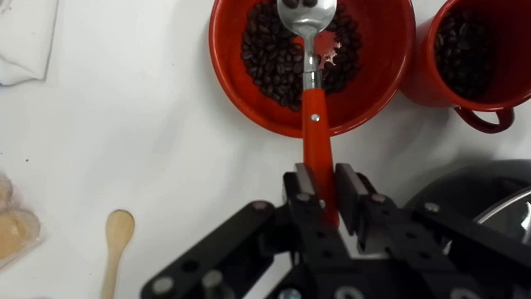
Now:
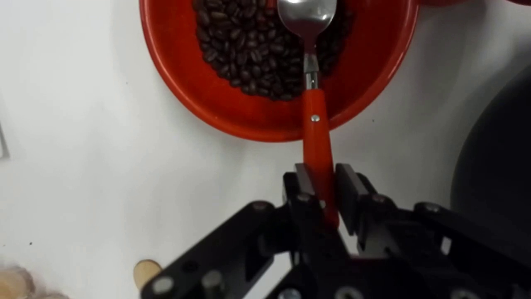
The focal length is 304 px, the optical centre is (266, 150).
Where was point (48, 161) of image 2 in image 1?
[77, 98]
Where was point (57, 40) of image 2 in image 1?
[132, 10]
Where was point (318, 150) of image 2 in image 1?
moved
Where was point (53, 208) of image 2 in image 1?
[62, 138]
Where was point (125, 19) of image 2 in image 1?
[193, 18]
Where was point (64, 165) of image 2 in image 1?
[90, 107]
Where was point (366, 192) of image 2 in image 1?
on the gripper
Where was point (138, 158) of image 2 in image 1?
[155, 124]
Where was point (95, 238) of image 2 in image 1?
[87, 177]
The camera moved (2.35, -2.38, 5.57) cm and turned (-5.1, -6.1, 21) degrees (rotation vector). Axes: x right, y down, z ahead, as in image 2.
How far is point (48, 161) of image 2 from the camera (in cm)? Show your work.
Same point in image 1: (77, 98)
Lens distortion: small
With the camera's turn undone = (77, 98) rotated by (5.1, 6.1, -21) degrees = (107, 137)
Parallax in x = 107 - 48 = 59 px
Pixels from centre = 107 - 266 = -159 px
Depth = (focal length × move right - pixels from centre × move ahead) / parallax = (304 × 2.35 - (-159) × 5.57) / 59 = (714.4 - (-885.63)) / 59 = 1600.03 / 59 = 27.1 cm
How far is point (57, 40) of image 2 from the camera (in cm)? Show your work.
Same point in image 1: (132, 10)
Lens distortion: small
With the camera's turn undone = (132, 10) rotated by (5.1, 6.1, -21) degrees = (119, 36)
Parallax in x = 119 - 57 = 62 px
Pixels from centre = 119 - 266 = -147 px
Depth = (focal length × move right - pixels from centre × move ahead) / parallax = (304 × 2.35 - (-147) × 5.57) / 62 = (714.4 - (-818.79)) / 62 = 1533.19 / 62 = 24.7 cm
